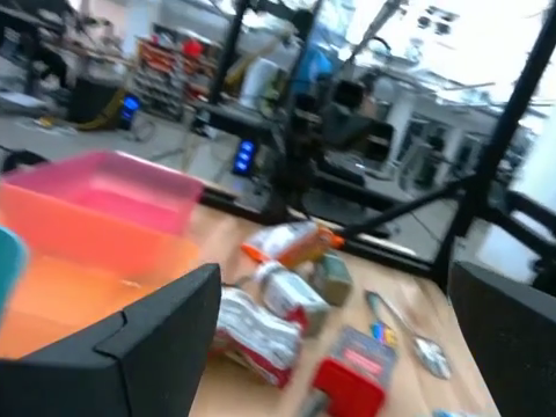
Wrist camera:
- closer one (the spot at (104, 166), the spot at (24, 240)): The spot at (24, 240)
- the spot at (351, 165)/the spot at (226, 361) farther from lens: The spot at (351, 165)
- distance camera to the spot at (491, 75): 474.9 centimeters
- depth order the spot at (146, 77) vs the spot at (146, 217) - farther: The spot at (146, 77)
